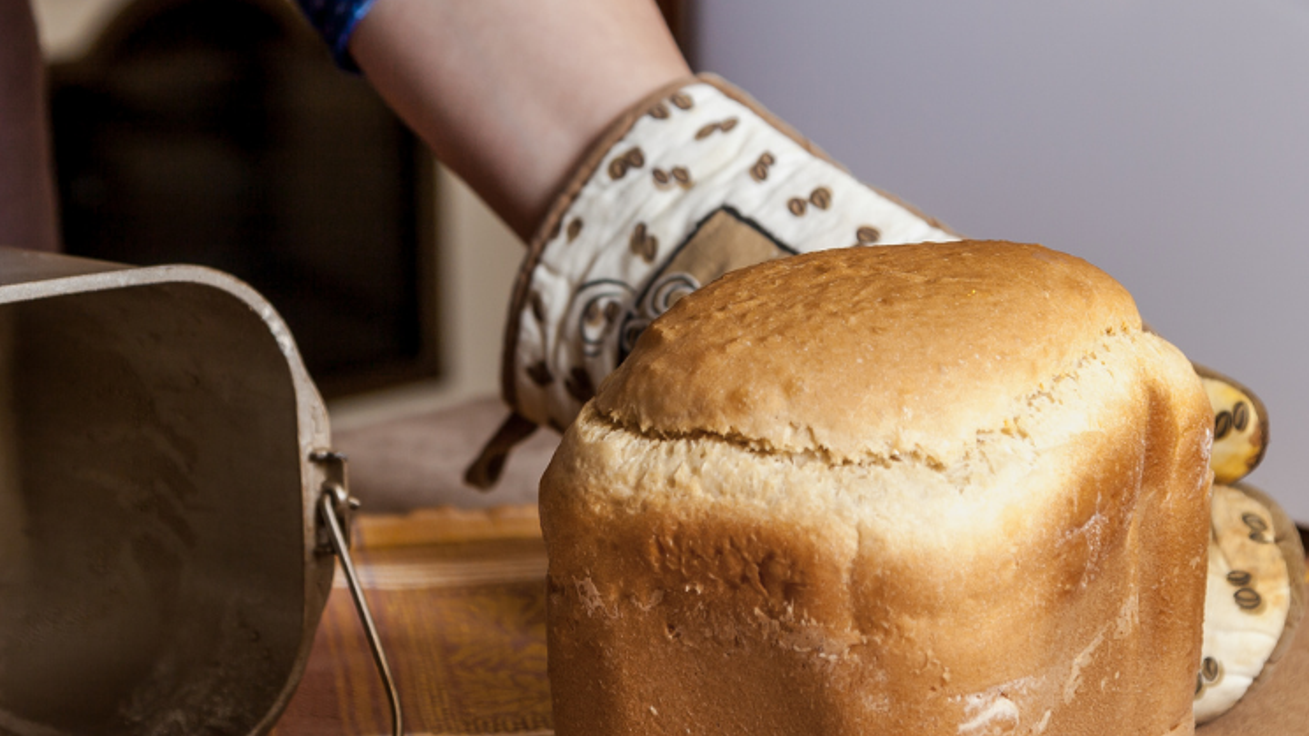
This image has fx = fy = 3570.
Give the depth of the loaf of bread relative to the camera. I need it in cm. Leave out the unit.
Answer: 76.0
Looking at this photo, is pixel x=516, y=57 farther from the camera than pixel x=822, y=552?
Answer: yes
From the camera, how far is the oven mitt @ x=773, y=206 (cm)? Leave out the unit.
Answer: 94.0
The oven mitt @ x=773, y=206 is how far from the loaf of bread @ x=877, y=613 (cm)? Leave out the unit.
Answer: 20.2
depth from camera for pixel x=1237, y=101
I need it in cm. Leave out the unit.
Answer: 104.0
How far away does pixel x=1244, y=703 sit from the point where this was shot (cm)? Leave out the unit.
Answer: 91.2
From pixel x=822, y=552, how far is pixel x=516, y=57 (cm)? Leave out the unit.
Answer: 28.5
